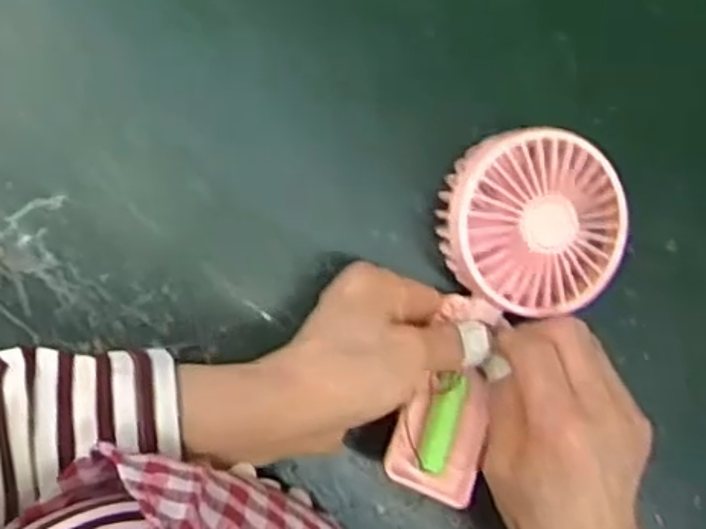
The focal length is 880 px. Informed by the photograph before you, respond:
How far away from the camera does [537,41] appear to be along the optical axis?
0.482 meters

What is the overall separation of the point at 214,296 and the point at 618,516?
8.35 inches

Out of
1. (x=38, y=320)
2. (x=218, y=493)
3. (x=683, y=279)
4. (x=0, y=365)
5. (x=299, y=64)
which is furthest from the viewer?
(x=683, y=279)

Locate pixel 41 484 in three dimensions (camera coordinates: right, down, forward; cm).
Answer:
(-12.6, 8.9, 35.1)

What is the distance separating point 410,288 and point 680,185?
176mm

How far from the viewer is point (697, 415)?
51.1cm

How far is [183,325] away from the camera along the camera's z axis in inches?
17.20

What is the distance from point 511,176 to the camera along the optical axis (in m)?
0.425

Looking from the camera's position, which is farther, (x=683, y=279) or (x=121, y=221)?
(x=683, y=279)

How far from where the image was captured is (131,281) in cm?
43.1

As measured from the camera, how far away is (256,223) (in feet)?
1.485

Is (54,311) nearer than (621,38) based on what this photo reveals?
Yes

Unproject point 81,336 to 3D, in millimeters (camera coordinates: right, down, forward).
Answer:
(-133, 35, 421)

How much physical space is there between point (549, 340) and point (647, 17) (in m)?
0.195

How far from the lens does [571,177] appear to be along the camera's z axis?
0.438 meters

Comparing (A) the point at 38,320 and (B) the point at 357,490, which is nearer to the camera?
(A) the point at 38,320

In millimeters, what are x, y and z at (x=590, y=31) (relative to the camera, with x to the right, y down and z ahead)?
(127, -126, 480)

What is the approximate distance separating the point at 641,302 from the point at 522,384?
0.119 meters

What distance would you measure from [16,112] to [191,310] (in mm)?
132

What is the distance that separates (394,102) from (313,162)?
0.053m

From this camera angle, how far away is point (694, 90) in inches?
19.39

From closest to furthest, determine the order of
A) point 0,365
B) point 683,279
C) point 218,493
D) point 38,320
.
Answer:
point 218,493, point 0,365, point 38,320, point 683,279

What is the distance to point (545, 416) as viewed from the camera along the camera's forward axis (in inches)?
15.63
